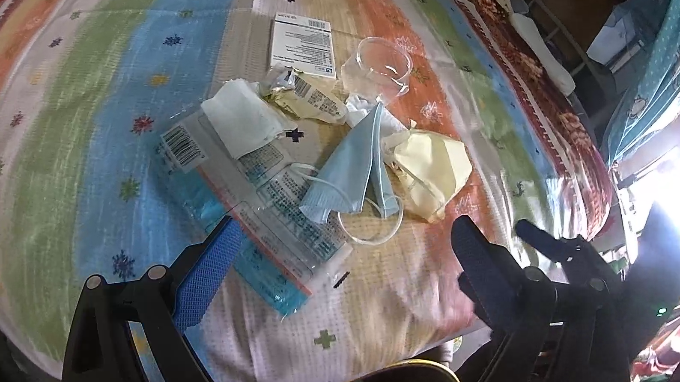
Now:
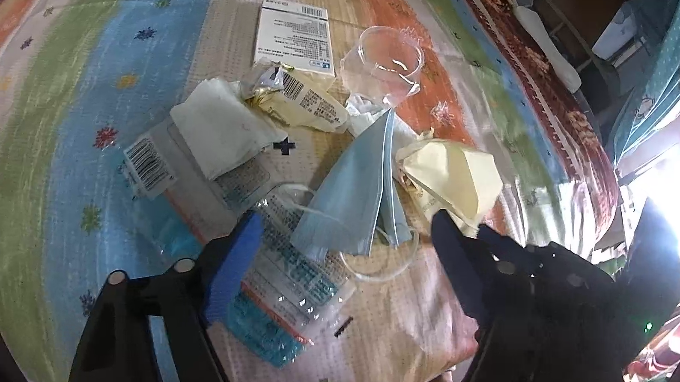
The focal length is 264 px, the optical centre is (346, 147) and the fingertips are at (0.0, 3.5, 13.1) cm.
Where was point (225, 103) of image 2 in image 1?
[247, 99]
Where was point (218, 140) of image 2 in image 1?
[241, 128]
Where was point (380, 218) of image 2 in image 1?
[373, 194]
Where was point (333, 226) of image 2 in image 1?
[333, 197]
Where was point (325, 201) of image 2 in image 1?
[327, 178]
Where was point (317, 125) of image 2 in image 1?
[321, 118]
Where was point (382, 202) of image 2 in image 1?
[372, 178]
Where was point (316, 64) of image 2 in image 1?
[321, 69]
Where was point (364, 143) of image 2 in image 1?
[358, 133]
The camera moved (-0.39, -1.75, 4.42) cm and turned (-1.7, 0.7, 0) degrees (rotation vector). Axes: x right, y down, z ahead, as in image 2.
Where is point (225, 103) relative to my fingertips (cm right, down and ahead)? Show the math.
Same point in image 1: (247, 99)
Lens distortion: too large to triangulate
Estimated depth ≈ 16.3 cm
Right of the camera ≈ -8.2 cm
Down from the camera ≈ -3.0 cm
Offset = (right, down, depth) - fingertips = (-8.2, -3.0, 16.3) - (0.0, 3.5, 13.1) = (-8.2, -6.5, 3.2) cm
Between the fingers? no
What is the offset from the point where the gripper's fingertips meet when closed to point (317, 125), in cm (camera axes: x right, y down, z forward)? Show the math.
Same point in image 1: (321, 118)
Lens distortion: small
Corrected for the turn = (321, 118) rotated by (1.7, -0.7, 0) degrees = (318, 110)
Parallax in y = 110 - 125 = -15 px
Pixels from centre = 110 - 147 = -37 px
Depth = (focal length × move down - pixels from centre × move ahead) / parallax = (264 × (-1.75) - (-37) × 4.42) / (-15) = (-462 - (-163.54)) / (-15) = -298.46 / (-15) = 19.9 cm
Right of the camera = (x - centre x) × depth / focal length = (317 - 346) × 19.9 / 264 = -2.2 cm
Down from the camera = (y - centre y) × depth / focal length = (125 - 147) × 19.9 / 264 = -1.7 cm
Offset = (right, down, depth) - fingertips = (-2.2, -1.7, 19.9) - (0.0, 3.5, 13.1) = (-2.2, -5.2, 6.8) cm
Between the fingers? no
